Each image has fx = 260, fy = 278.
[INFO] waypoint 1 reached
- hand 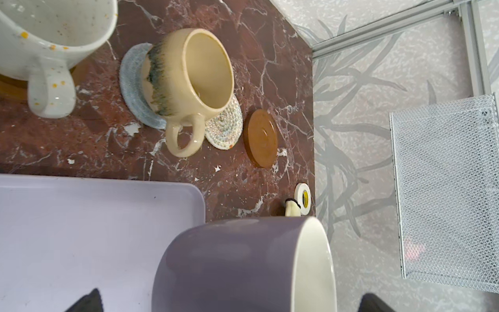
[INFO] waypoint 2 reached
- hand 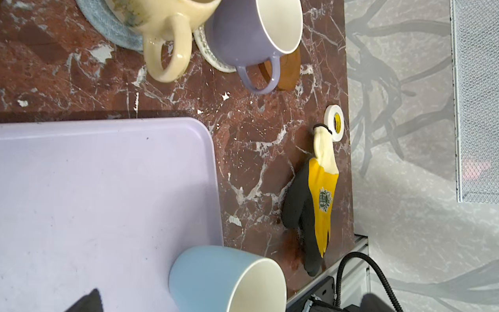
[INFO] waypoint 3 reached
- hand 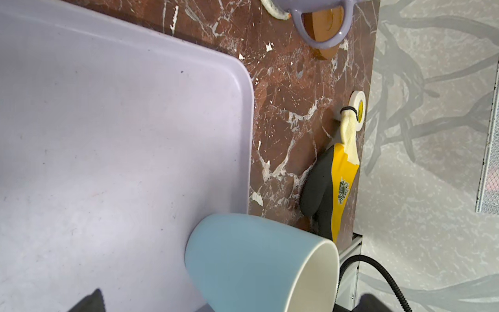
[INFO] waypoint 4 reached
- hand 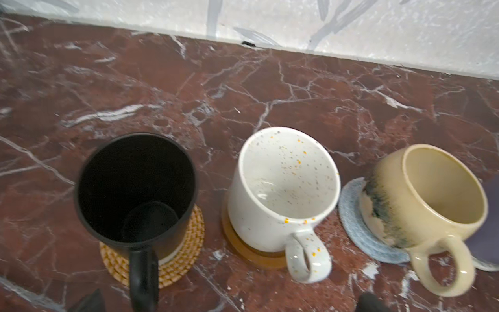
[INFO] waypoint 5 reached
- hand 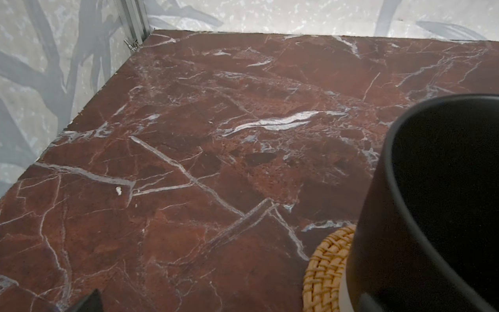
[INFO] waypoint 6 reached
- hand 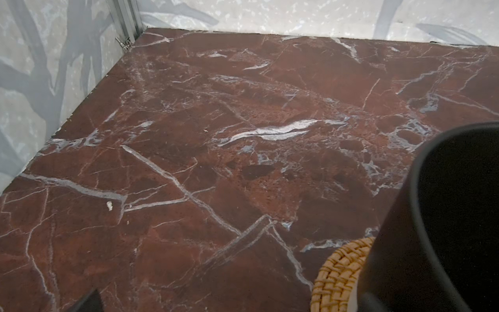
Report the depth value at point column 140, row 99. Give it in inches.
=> 11.4 inches
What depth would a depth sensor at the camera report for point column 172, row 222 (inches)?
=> 7.7 inches
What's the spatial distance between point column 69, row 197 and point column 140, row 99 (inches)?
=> 5.0 inches
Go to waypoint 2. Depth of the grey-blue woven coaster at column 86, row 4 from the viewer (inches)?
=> 8.7 inches
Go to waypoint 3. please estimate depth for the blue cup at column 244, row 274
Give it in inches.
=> 6.9 inches
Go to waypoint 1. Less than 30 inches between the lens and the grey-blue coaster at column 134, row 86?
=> yes
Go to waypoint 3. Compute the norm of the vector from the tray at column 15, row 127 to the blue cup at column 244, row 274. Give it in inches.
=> 6.0 inches
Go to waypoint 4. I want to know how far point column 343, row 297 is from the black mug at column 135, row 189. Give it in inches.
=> 9.5 inches
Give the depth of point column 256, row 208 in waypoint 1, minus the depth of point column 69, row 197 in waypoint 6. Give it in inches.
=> 12.1 inches
